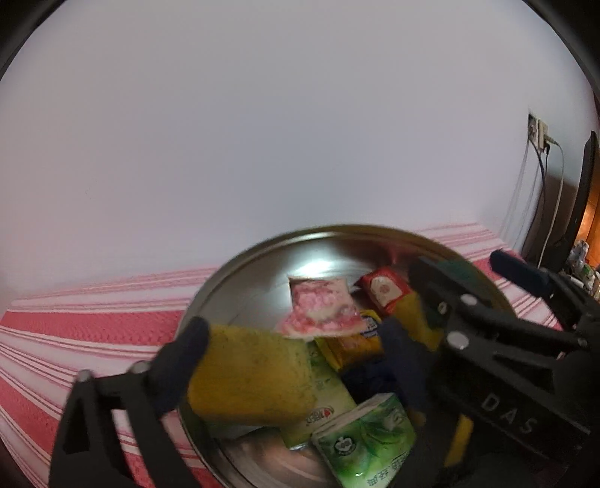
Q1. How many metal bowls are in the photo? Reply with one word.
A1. One

Q2. What distance is the metal bowl seen at [263, 255] from the camera at?
A2. Approximately 22.1 cm.

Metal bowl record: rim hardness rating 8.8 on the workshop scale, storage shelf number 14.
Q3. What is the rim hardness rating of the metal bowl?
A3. The metal bowl's rim hardness rating is 8.8 on the workshop scale.

Q4. camera distance: the green-and-white tissue pack seen at [368, 436] less than pixel [353, 89]?
A4. yep

Q5. Which is farther from the spot the photo was taken from, the yellow sponge seen at [251, 375] or the red sachet seen at [383, 289]?
A5. The red sachet is deeper.

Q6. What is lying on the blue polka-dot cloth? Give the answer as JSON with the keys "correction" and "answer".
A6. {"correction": "The cloth is red and white striped, not blue with polka dots.", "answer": "A metal bowl with several items in it"}

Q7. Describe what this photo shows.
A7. A black robot gripper reaches over a shiny metal bowl that holds a yellow block and several colourful packets. The bowl sits on a red and white striped cloth in front of a plain pale wall. Cables hang from a wall socket on the right.

